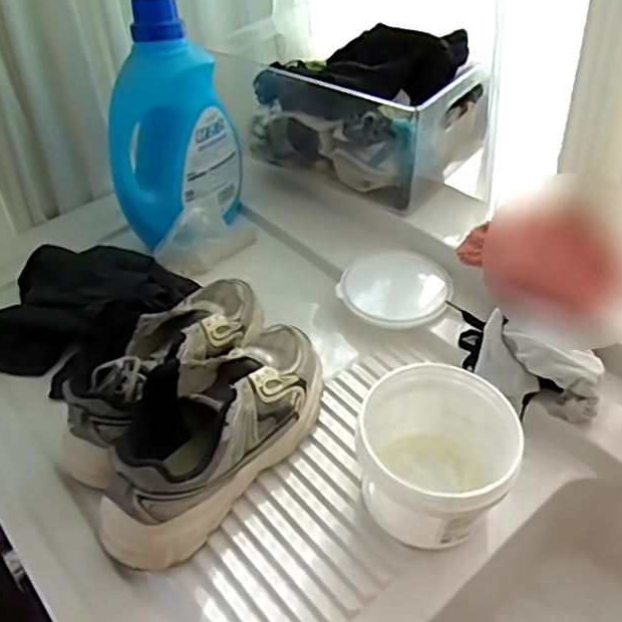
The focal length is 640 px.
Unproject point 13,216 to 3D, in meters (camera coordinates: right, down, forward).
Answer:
(-0.424, -0.135, 0.907)

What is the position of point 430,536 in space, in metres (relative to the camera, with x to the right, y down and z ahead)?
(0.093, 0.174, 0.490)

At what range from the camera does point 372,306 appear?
715 mm

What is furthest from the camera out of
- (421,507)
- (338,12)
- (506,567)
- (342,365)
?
(338,12)

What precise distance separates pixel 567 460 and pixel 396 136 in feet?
1.25

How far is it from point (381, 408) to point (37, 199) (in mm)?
648

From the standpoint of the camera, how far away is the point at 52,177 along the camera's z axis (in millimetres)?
897

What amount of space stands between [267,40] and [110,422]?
0.66 meters

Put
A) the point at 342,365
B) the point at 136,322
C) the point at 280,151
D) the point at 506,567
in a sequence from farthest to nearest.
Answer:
the point at 280,151 → the point at 342,365 → the point at 136,322 → the point at 506,567

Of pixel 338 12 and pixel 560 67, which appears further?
pixel 338 12

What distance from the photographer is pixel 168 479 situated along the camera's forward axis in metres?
0.47

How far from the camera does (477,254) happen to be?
0.71 meters

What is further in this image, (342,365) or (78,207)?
(78,207)

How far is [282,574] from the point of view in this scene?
0.51m

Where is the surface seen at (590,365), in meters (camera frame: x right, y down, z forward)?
(0.251, 0.049, 0.570)

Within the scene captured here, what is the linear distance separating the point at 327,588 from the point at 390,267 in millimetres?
378

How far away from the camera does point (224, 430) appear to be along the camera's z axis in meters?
0.49

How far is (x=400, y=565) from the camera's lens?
0.51 m

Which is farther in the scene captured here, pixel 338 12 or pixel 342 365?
pixel 338 12

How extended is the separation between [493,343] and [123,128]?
0.48 meters

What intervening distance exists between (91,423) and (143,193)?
34.6 centimetres

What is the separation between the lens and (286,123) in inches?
32.29

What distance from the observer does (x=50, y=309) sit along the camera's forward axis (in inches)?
27.24
